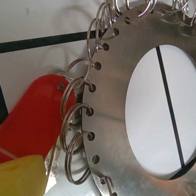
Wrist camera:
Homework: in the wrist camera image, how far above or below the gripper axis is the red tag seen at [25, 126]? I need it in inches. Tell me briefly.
Should be 0.5 inches up.
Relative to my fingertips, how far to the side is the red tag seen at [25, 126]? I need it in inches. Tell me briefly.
Maybe 1.5 inches left.
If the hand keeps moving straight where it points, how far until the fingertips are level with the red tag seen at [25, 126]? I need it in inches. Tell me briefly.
Estimated 0.3 inches.
